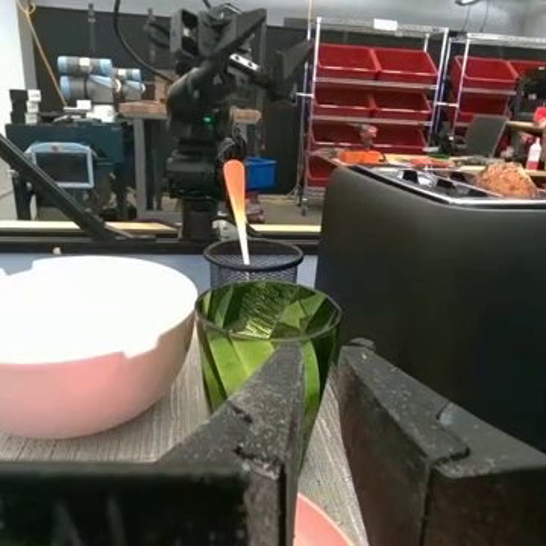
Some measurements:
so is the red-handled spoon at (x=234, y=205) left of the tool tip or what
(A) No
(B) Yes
(B)
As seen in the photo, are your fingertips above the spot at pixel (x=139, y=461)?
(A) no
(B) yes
(B)
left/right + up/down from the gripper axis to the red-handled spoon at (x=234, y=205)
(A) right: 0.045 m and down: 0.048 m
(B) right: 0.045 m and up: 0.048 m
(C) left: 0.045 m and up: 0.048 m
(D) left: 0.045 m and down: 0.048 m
(D)
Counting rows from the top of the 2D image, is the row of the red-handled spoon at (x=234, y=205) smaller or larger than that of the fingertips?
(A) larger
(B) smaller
(B)
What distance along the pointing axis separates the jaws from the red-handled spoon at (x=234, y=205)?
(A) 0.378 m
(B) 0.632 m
(A)
